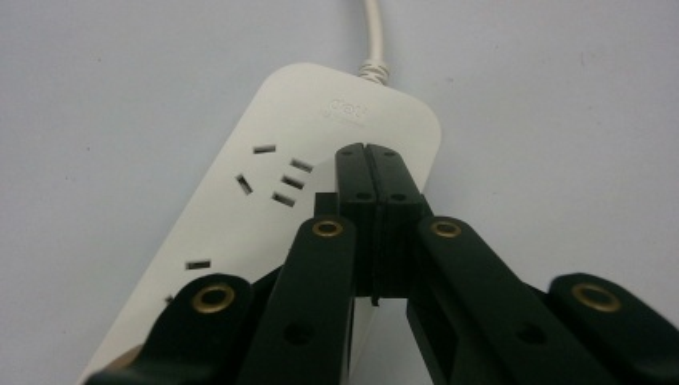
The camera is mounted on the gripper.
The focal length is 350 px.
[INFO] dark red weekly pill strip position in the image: dark red weekly pill strip not visible
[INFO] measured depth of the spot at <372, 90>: 12 centimeters
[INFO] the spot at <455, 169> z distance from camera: 15 centimeters
